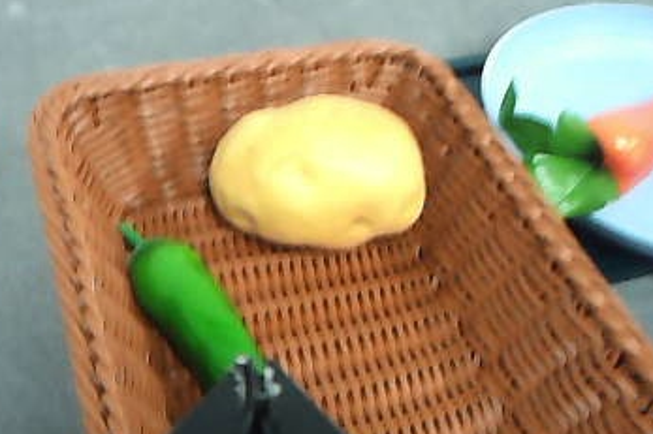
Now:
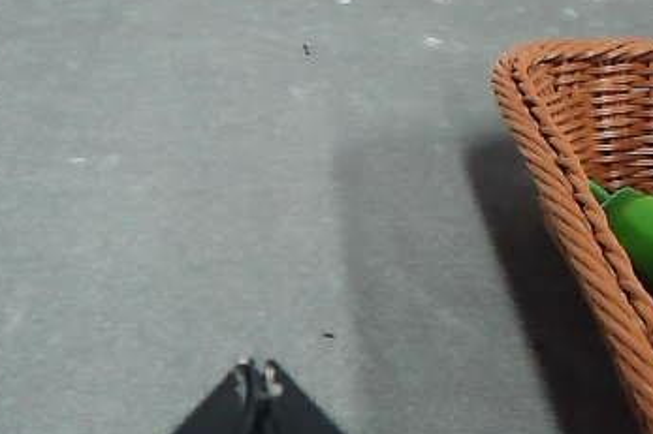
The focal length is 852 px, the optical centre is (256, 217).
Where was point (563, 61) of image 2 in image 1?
[100, 97]
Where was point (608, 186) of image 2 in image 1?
[162, 195]
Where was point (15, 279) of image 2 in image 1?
out of view
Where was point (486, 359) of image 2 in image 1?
[44, 414]
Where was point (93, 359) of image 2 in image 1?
out of view
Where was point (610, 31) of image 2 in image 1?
out of view
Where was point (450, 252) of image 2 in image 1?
[19, 295]
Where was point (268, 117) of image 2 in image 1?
out of view
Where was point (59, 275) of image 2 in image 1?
out of view
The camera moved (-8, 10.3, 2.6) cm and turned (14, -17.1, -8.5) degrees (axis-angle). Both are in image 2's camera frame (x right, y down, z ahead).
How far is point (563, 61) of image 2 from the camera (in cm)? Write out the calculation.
Same point in image 1: (100, 97)
Lens distortion: small
Corrected for the turn = (100, 97) rotated by (-14, 17.1, 8.5) degrees = (361, 305)
Disparity in y = 305 - 61 = 244 px
Pixels from centre = 305 - 217 = 88 px
Depth = (focal length × move down - pixels from centre × move ahead) / disparity = (852 × 10.3 - 88 × 2.6) / 244 = (8775.6 - 228.8) / 244 = 8546.8 / 244 = 35.0 cm
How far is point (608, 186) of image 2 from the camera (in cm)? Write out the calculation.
Same point in image 1: (162, 195)
Lens distortion: small
Corrected for the turn = (162, 195) rotated by (-14, 17.1, 8.5) degrees = (408, 413)
Disparity in y = 413 - 186 = 227 px
Pixels from centre = 413 - 217 = 196 px
Depth = (focal length × move down - pixels from centre × move ahead) / disparity = (852 × 10.3 - 196 × 2.6) / 227 = (8775.6 - 509.6) / 227 = 8266 / 227 = 36.4 cm
